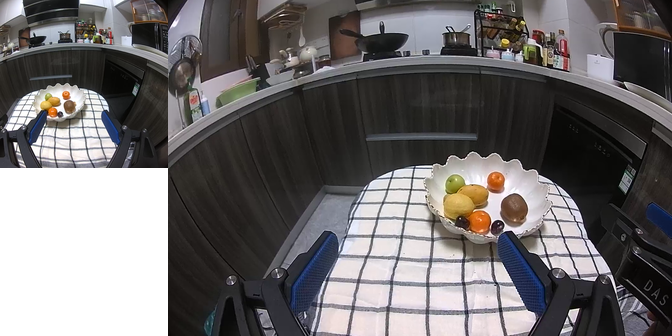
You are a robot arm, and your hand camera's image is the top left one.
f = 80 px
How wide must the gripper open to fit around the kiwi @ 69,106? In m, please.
0.059 m

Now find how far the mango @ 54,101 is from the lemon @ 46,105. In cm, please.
5.7 cm

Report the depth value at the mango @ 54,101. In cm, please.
42.3 cm

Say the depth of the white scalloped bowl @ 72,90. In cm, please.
51.3 cm

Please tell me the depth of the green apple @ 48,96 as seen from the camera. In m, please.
0.453 m

